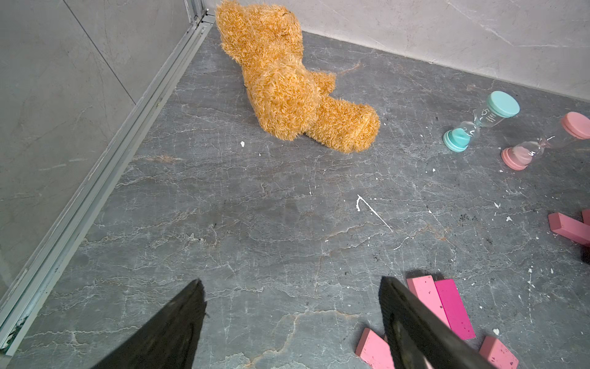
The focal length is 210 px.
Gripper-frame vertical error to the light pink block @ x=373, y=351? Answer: Down 7 in.
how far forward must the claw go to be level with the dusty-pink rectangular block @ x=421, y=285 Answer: About 4 in.
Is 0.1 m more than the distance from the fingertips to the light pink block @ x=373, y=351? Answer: No
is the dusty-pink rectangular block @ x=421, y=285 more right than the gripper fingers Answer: Yes
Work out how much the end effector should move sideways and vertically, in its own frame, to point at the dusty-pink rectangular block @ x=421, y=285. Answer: Right 6 in, down 6 in.
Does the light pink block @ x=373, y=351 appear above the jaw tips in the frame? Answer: No.
